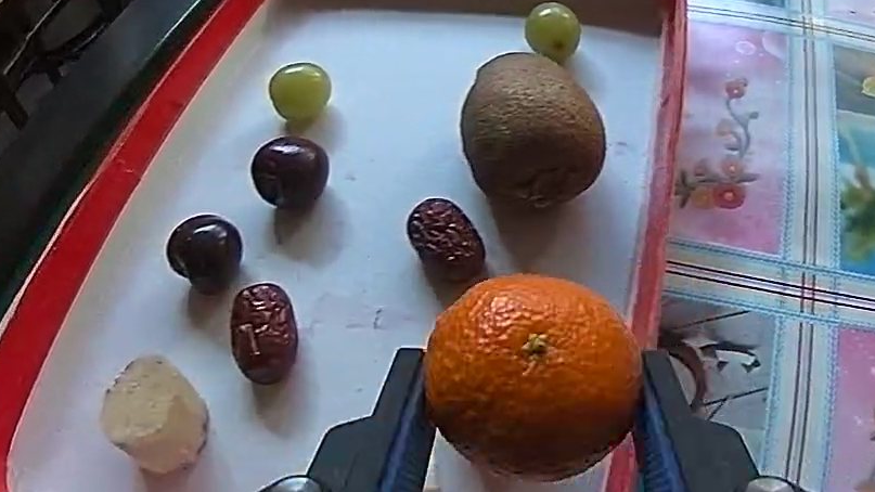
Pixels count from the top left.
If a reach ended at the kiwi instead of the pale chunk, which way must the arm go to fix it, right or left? left
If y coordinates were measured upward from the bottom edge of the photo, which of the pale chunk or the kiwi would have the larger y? the kiwi
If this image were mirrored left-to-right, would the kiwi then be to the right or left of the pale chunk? left
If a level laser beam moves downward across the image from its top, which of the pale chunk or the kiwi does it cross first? the kiwi
